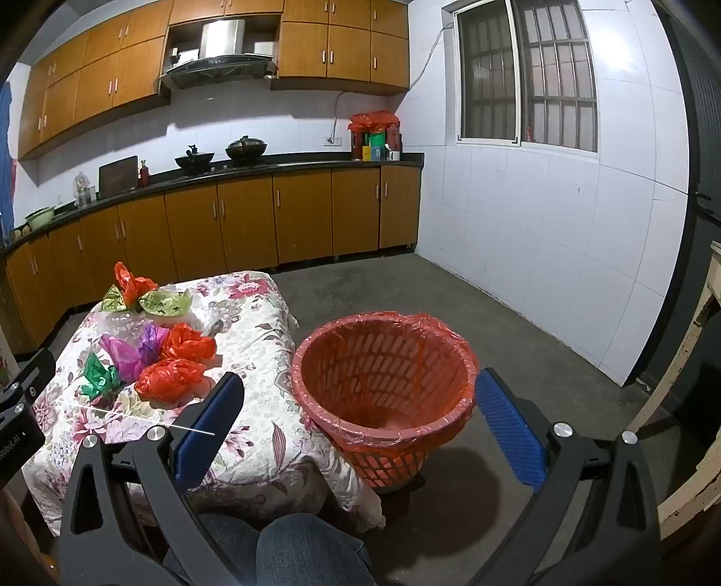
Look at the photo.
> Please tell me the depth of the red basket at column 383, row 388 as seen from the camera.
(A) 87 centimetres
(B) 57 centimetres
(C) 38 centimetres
B
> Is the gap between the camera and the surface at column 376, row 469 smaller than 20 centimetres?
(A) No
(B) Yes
A
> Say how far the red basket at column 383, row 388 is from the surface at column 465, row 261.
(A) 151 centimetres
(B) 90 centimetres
A
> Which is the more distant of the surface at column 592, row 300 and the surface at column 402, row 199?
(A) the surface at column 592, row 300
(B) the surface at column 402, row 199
B
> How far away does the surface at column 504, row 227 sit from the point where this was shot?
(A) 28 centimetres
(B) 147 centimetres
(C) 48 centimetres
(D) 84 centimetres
B
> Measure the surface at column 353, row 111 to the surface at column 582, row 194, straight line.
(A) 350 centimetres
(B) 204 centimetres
B
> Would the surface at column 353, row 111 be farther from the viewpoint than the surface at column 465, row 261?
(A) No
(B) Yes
B
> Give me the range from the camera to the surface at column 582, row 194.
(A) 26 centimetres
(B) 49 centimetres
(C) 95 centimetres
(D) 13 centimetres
C
